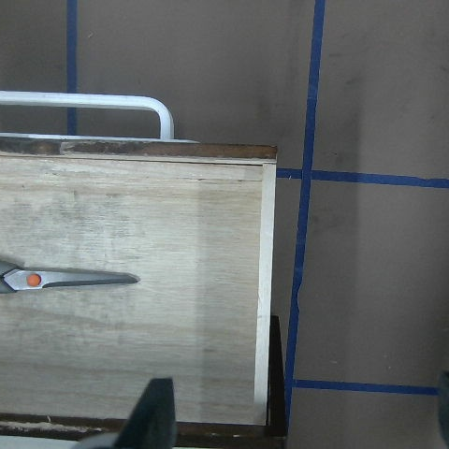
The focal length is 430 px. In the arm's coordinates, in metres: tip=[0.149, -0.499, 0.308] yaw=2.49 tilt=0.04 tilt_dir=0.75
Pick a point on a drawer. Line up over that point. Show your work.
Drawer: at (265, 282)
Spot straight below the gripper: (285, 242)
Gap right in the image ≈ -0.018 m
Gap up in the image ≈ -0.001 m
Image right, in the arm's axes = (cos(yaw), sin(yaw)) = (cos(2.49), sin(2.49)) = (-0.795, 0.606)
Image up, in the arm's axes = (-sin(yaw), cos(yaw)) = (-0.606, -0.795)
Move = gap right × image right + gap up × image up = -0.018 × (-0.795, 0.606) + (-0.001) × (-0.606, -0.795) = (0.015, -0.010) m
New position = tip + move = (0.149, -0.499) + (0.015, -0.010) = (0.164, -0.509) m
Distance to move = √(0.015² + (-0.010)²) = 0.018 m
Lined up to begin with (within 0.02 m)? 0.018 < 0.02, so yes
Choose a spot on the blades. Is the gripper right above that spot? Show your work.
Blades: at (55, 277)
Spot straight below the gripper: (285, 242)
Gap right in the image ≈ -0.188 m
Gap up in the image ≈ -0.005 m
Image right, in the arm's axes = (cos(yaw), sin(yaw)) = (cos(2.49), sin(2.49)) = (-0.795, 0.606)
Image up, in the arm's axes = (-sin(yaw), cos(yaw)) = (-0.606, -0.795)
Move = gap right × image right + gap up × image up = -0.188 × (-0.795, 0.606) + (-0.005) × (-0.606, -0.795) = (0.152, -0.110) m
New position = tip + move = (0.149, -0.499) + (0.152, -0.110) = (0.301, -0.609) m
Distance to move = √(0.152² + (-0.110)²) = 0.188 m
Lined up (within 0.02 m)? 0.188 ≥ 0.02, so no
